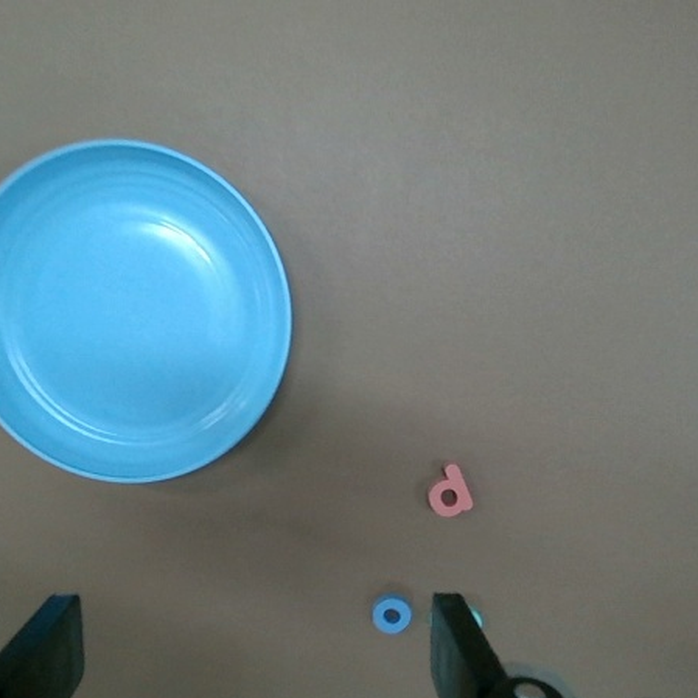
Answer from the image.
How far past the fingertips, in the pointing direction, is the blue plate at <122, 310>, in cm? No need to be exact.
21 centimetres more.
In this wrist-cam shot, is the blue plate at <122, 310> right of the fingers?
Nope.
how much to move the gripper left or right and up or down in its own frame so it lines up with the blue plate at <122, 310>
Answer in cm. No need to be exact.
Go 10 centimetres left and 9 centimetres up.
